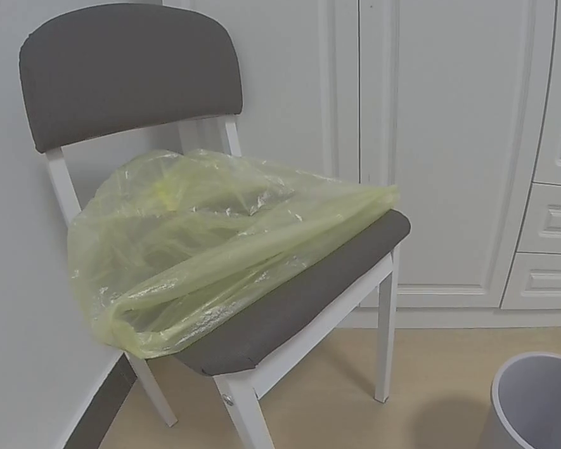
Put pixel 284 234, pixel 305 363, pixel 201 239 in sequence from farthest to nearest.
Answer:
pixel 305 363 → pixel 201 239 → pixel 284 234

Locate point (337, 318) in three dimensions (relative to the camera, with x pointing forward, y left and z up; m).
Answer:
(0.392, -0.069, -0.116)

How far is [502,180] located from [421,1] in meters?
0.409

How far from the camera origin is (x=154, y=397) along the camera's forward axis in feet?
2.020

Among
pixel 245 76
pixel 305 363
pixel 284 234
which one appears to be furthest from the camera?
pixel 305 363

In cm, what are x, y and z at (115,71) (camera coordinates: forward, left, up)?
(48.2, 25.3, 23.8)

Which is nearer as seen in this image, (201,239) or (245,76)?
(201,239)

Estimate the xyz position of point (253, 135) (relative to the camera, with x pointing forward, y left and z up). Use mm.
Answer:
(724, 61, 191)

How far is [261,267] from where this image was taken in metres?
0.312

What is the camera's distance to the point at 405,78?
613mm

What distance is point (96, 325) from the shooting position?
283 mm

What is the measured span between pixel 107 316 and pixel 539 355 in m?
0.604

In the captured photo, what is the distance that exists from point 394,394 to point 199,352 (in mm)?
581

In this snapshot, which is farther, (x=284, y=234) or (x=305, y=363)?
(x=305, y=363)

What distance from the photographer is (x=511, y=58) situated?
541 mm

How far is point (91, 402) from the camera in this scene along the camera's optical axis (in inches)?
25.29

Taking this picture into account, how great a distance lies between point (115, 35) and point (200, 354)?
1.622 feet

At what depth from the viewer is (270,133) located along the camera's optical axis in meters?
0.714

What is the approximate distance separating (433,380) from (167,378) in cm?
68.7

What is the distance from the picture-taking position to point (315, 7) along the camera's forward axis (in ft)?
1.968

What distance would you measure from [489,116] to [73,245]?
2.410ft

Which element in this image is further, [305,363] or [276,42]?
[305,363]

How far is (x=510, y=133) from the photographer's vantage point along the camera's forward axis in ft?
1.948
